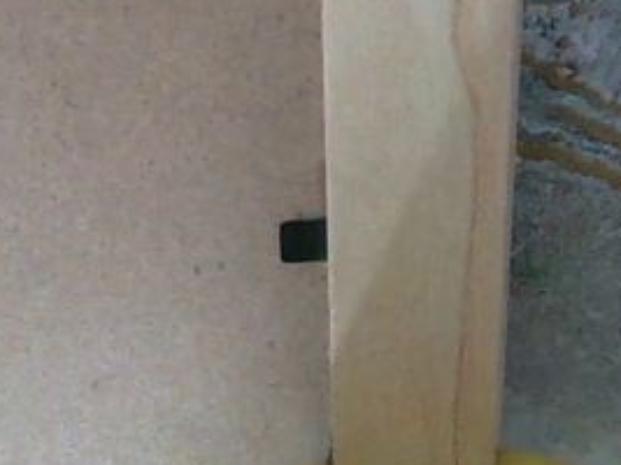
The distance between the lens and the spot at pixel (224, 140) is 10 cm.
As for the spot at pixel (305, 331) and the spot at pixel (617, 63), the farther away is the spot at pixel (305, 331).
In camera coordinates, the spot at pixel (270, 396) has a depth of 11 cm.
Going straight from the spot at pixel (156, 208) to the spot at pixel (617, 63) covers 5 cm.
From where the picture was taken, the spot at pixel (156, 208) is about 10 cm away.
